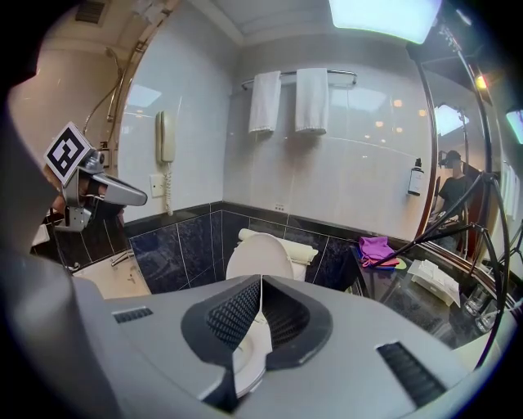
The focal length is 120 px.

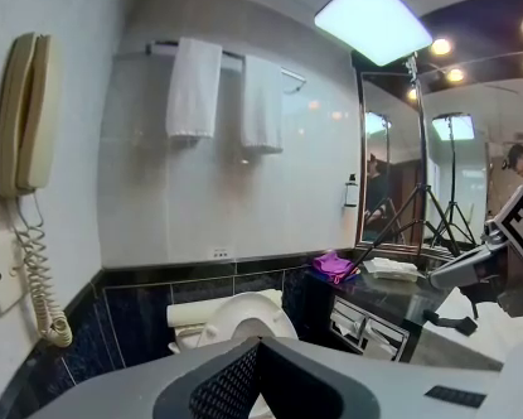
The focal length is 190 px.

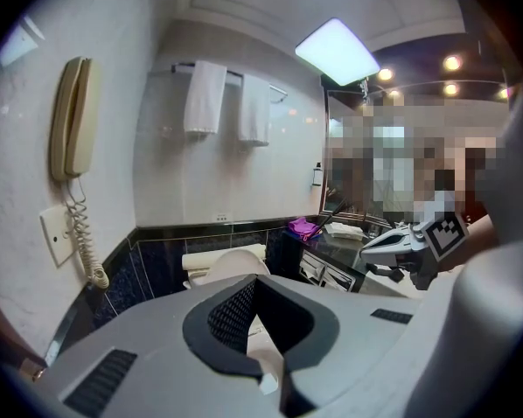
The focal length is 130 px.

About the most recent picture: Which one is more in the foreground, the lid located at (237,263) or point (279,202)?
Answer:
The lid located at (237,263)
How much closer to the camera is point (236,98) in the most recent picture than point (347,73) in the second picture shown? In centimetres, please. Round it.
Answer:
42 cm
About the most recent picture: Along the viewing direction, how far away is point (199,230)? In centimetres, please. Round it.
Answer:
60 cm
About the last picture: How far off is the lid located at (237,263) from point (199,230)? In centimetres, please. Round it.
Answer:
25 cm
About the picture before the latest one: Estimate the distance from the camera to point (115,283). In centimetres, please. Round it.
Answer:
50 cm
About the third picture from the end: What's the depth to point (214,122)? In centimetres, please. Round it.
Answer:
60 cm
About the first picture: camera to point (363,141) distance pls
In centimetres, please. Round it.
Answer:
42 cm
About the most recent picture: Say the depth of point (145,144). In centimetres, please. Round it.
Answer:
40 cm
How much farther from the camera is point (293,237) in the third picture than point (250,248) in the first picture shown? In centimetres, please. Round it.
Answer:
23 cm
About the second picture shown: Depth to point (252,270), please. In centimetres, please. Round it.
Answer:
72 cm
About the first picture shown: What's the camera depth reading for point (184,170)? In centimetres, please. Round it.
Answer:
53 cm
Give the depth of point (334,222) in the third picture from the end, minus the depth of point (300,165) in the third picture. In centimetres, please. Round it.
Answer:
-27 cm
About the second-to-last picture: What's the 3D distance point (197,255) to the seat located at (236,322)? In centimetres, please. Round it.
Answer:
27 cm
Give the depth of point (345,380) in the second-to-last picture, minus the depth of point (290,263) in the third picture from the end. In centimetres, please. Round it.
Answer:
-43 cm
